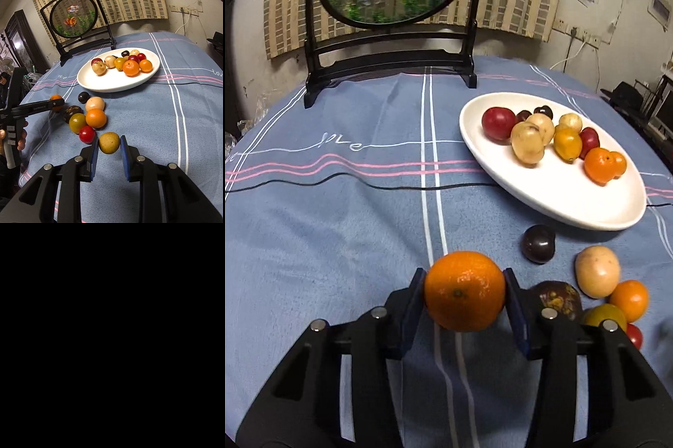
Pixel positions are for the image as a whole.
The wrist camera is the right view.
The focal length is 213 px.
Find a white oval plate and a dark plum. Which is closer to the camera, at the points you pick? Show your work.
White oval plate: at (594, 207), depth ≈ 20.5 cm
Dark plum: at (538, 244), depth ≈ 15.6 cm
Compare the depths: 15.6 < 20.5
Closer: dark plum
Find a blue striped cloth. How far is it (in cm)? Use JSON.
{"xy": [325, 221], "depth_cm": 15.0}
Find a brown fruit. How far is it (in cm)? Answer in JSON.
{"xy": [558, 299], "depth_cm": 12.6}
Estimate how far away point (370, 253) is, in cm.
14.0
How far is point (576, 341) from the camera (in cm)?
5.8
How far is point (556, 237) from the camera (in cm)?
18.2
